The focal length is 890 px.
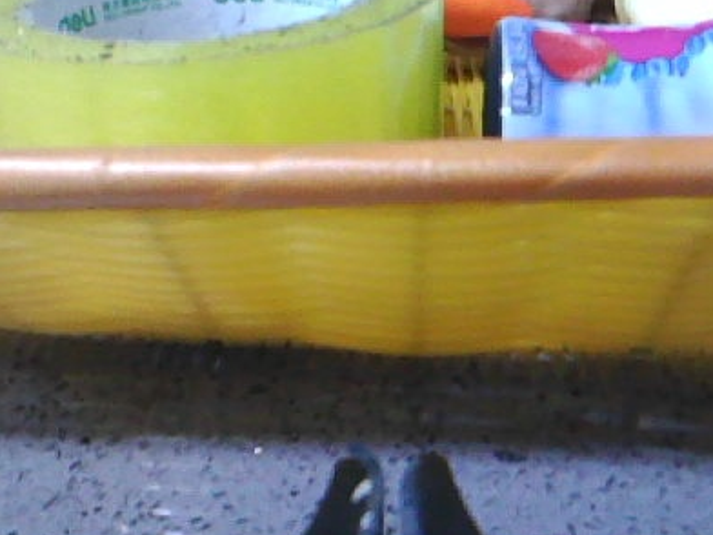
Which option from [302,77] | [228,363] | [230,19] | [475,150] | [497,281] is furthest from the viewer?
[230,19]

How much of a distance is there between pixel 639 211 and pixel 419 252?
0.035 metres

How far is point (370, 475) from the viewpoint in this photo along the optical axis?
0.346 ft

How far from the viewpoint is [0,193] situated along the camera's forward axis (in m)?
0.136

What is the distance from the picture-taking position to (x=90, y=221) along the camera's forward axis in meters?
0.145

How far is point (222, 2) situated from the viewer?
0.818ft

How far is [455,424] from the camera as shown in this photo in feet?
0.594

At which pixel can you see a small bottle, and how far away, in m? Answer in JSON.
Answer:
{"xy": [666, 77], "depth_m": 0.199}

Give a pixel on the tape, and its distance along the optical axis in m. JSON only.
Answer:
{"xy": [202, 51], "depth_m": 0.169}

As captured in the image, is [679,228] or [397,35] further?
[397,35]

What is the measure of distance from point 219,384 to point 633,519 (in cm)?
8.9

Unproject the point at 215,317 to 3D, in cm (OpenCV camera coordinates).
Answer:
(-2.7, 1.0, 17.4)

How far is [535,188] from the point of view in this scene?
0.420 ft

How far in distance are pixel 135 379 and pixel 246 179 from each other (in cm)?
8.2

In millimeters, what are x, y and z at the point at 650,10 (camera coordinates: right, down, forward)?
(88, -77, 267)

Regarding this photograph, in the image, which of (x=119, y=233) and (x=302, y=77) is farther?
(x=302, y=77)

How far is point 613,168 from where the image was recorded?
0.415 ft

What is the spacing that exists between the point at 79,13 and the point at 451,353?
0.430 feet

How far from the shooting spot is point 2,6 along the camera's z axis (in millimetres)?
205
